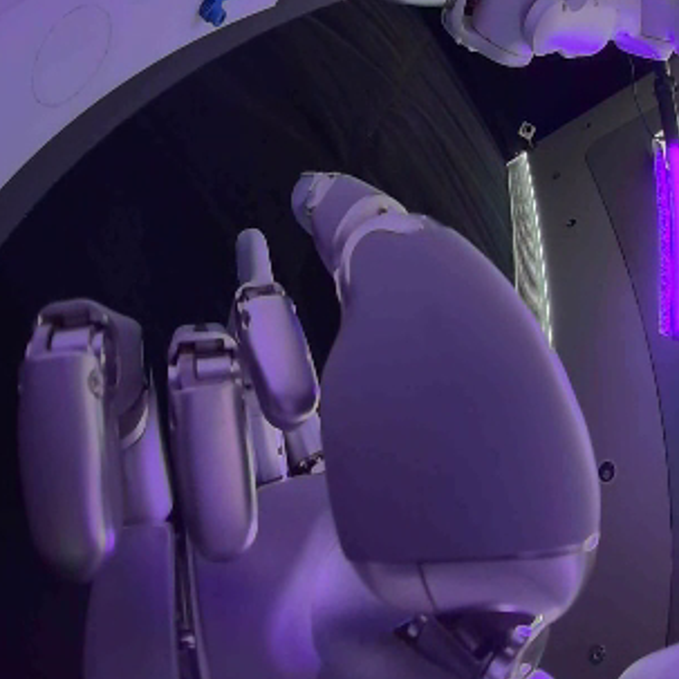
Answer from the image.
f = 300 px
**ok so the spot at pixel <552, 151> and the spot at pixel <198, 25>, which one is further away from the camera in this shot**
The spot at pixel <552, 151>

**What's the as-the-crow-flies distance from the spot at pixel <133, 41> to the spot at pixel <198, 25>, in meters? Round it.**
~0.1 meters

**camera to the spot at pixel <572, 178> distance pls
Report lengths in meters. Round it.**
~1.9 meters

